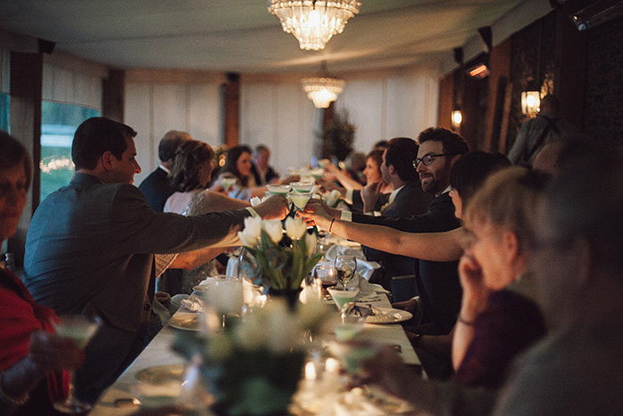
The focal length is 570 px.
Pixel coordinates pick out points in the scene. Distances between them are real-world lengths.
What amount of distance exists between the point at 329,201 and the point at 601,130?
2.38 metres

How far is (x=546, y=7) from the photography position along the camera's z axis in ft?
17.7

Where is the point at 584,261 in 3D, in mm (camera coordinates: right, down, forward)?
(480, 94, 1003)

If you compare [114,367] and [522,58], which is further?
[522,58]

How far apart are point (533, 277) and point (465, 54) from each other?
829cm

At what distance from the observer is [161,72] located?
40.0 feet

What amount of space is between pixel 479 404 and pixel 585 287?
0.39 meters

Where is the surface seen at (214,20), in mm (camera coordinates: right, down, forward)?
(-1139, -2205, 6730)

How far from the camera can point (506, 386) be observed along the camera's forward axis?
3.44 feet

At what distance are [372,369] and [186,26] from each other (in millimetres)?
6590

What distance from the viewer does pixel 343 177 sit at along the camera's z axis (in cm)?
686

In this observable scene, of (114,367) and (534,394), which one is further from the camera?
(114,367)

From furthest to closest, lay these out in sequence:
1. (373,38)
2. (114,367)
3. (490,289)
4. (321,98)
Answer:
(321,98) → (373,38) → (114,367) → (490,289)

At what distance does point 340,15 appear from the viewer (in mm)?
4637

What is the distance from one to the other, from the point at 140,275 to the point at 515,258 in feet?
5.50

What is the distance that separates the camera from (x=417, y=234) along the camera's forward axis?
2.74 meters

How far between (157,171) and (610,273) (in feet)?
13.8

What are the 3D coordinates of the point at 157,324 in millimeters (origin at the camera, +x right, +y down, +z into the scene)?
(-725, 550, 2693)

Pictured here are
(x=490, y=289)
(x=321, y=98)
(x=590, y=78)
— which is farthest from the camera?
(x=321, y=98)

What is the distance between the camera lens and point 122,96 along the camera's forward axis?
11461mm

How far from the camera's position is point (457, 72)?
10164 millimetres

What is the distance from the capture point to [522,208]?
1318 mm
